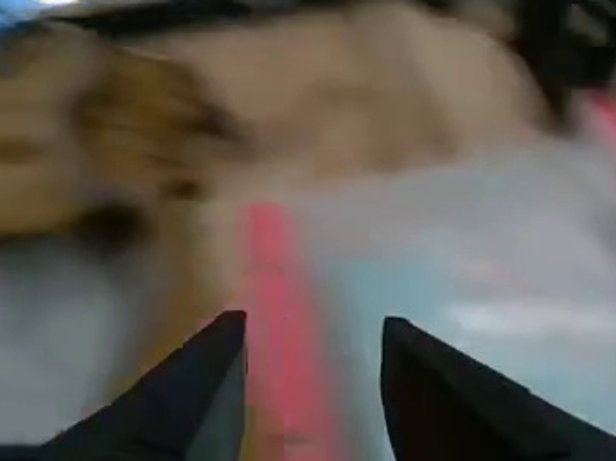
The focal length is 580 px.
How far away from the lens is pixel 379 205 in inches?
13.64

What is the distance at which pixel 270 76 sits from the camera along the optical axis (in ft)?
1.576

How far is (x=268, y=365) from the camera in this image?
10.34 inches

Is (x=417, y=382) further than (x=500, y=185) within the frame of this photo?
No

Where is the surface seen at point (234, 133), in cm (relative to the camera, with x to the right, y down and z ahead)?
(-5.6, -7.2, 42.9)

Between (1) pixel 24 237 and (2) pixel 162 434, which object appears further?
(1) pixel 24 237

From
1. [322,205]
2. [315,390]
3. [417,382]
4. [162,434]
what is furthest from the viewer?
[322,205]

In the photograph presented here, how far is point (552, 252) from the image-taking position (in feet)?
1.029

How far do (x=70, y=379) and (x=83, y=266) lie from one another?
6.2 cm

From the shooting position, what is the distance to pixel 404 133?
40.4 centimetres

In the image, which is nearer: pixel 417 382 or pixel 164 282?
pixel 417 382

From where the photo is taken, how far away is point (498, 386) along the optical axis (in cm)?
7.7

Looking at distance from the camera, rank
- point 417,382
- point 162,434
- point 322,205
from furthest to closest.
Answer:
point 322,205 → point 417,382 → point 162,434

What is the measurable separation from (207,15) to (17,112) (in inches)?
11.86

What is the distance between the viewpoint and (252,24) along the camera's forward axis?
55.2cm

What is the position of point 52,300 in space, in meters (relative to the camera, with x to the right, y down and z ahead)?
(-0.119, 0.033, 0.261)

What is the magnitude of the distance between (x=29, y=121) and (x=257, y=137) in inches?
6.25

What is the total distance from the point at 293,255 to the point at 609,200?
0.180m

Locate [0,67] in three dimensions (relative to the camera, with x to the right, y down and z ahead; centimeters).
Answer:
(-19.7, -10.5, 35.7)

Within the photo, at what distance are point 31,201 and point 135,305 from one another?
78 mm

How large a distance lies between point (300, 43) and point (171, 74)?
13.4 cm

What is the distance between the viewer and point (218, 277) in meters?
0.310

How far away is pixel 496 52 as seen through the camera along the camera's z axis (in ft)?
1.503
